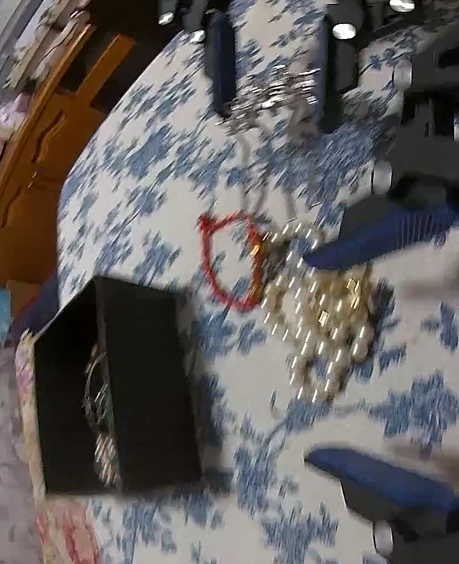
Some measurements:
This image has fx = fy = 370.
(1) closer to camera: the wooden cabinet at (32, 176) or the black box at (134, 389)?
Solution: the black box
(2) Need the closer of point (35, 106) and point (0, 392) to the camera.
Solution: point (35, 106)
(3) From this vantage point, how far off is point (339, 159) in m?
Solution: approximately 0.18 m
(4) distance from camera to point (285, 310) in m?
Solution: approximately 0.18 m
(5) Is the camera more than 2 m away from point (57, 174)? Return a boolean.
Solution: false
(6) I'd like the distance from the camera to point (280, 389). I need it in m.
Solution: approximately 0.18 m
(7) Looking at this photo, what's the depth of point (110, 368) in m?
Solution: approximately 0.18 m
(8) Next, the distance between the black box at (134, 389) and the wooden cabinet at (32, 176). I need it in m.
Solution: approximately 1.49 m
